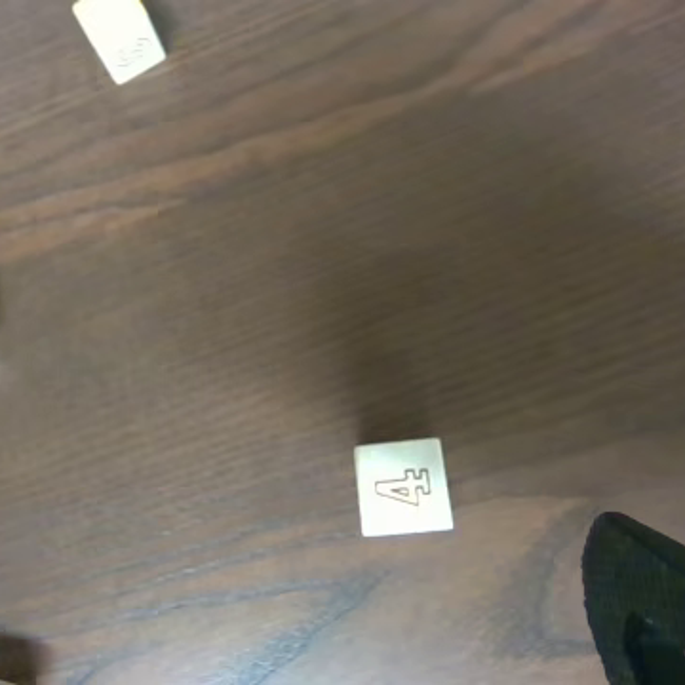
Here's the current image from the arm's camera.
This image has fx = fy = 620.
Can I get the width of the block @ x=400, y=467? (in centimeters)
2.9

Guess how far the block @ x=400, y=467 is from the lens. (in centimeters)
20.8

